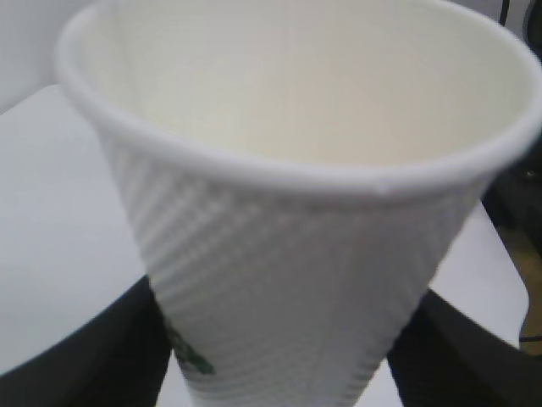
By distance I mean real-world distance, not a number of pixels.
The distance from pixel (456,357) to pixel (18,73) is 0.67m.
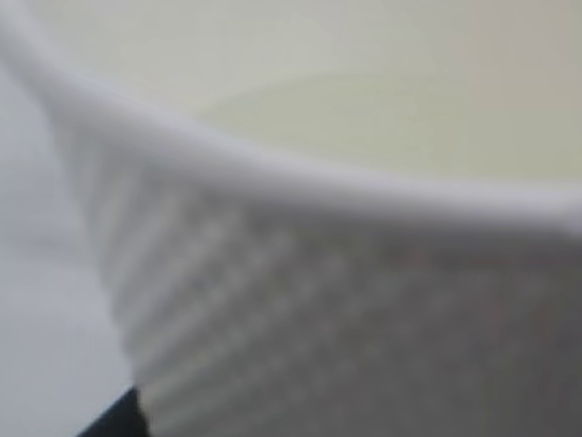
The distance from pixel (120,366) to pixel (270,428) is 0.26m.
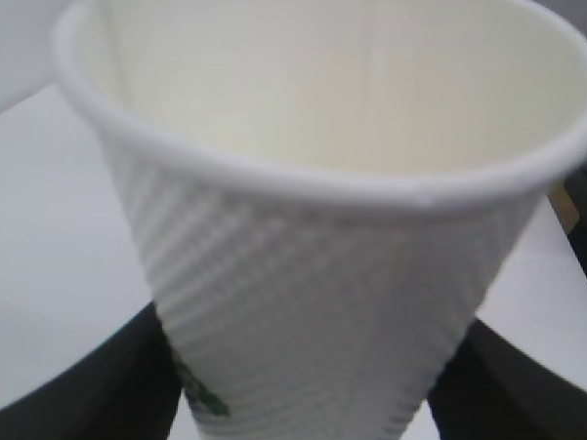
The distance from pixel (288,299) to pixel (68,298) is 0.29m.
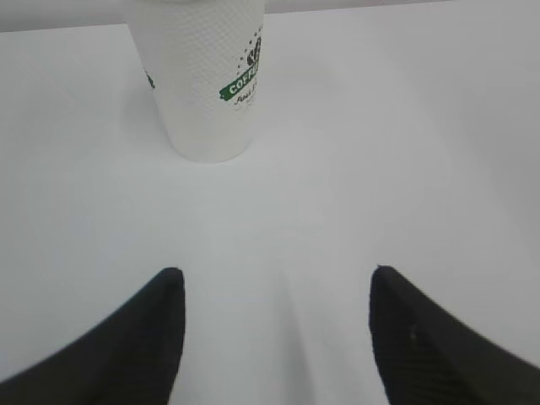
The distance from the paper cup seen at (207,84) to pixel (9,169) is 0.15m.
